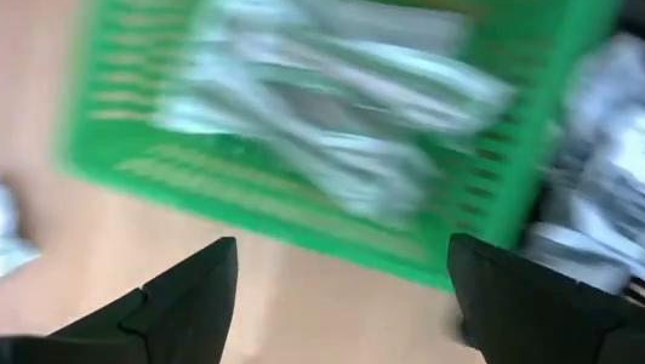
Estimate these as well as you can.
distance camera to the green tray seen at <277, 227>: 13.1 cm
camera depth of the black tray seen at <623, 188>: 15.8 cm
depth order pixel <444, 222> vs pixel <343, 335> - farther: pixel <343, 335>
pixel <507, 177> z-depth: 13.2 cm
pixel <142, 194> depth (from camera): 12.9 cm
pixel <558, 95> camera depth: 12.4 cm
